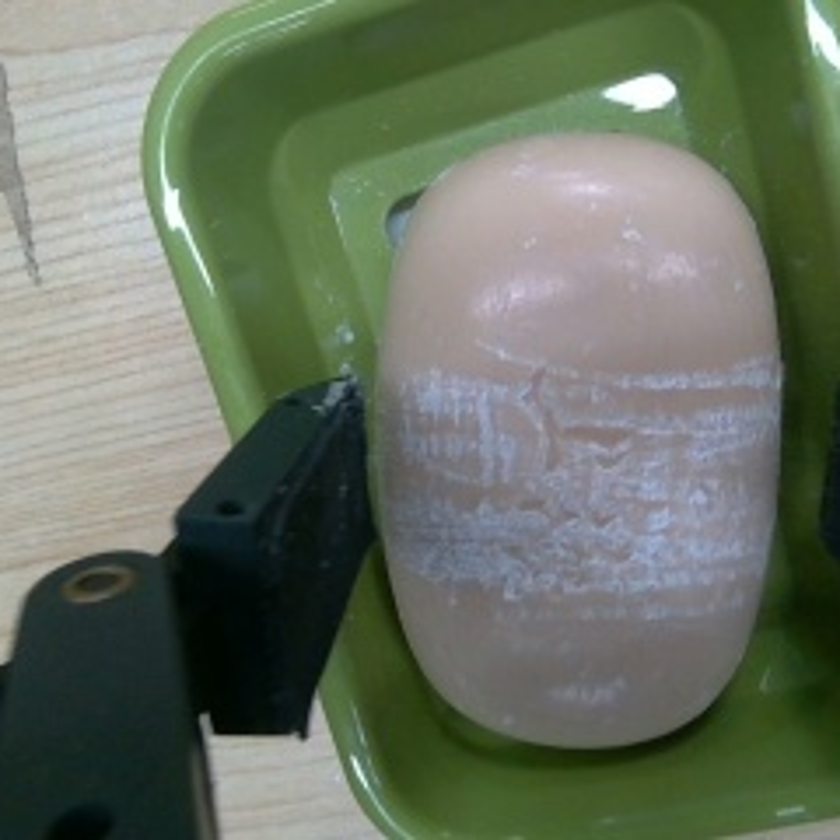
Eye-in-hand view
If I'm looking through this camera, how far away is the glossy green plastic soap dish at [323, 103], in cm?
Approximately 11.6 centimetres
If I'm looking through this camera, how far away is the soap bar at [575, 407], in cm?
Approximately 8.6 centimetres
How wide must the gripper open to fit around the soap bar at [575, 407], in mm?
Approximately 48 millimetres
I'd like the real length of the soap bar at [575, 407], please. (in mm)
Approximately 75 millimetres
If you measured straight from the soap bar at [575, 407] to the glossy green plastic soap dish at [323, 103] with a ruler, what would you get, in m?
Approximately 0.067 metres
